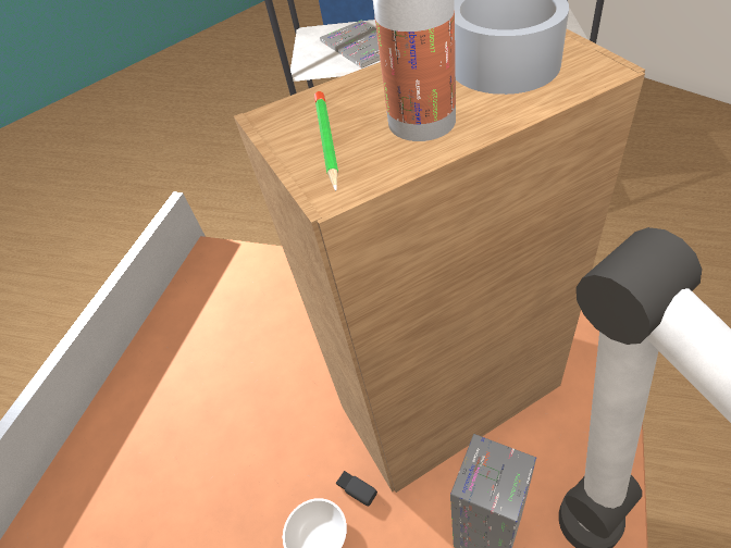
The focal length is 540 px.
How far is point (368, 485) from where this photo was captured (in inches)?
29.32

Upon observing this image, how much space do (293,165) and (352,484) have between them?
50.6cm

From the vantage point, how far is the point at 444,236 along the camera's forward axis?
1.420 feet

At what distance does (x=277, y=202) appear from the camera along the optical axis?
45.6 centimetres

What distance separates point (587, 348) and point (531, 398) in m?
0.145

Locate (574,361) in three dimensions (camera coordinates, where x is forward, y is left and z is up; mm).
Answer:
(835, -332, -139)

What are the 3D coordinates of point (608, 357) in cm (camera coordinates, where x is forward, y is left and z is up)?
(41.7, -19.3, -6.6)

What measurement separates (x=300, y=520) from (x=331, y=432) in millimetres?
130

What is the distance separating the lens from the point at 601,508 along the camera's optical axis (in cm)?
57.7

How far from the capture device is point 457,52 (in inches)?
16.98

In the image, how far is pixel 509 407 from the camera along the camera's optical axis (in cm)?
75.9

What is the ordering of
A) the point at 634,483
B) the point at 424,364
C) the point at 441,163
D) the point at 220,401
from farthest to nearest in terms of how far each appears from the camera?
the point at 220,401, the point at 634,483, the point at 424,364, the point at 441,163

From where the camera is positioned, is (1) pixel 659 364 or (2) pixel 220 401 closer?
(2) pixel 220 401

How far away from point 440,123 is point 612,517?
474 millimetres

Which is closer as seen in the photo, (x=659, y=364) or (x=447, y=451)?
(x=447, y=451)

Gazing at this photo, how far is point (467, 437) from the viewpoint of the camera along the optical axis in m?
0.751

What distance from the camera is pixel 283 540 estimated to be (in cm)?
71.1
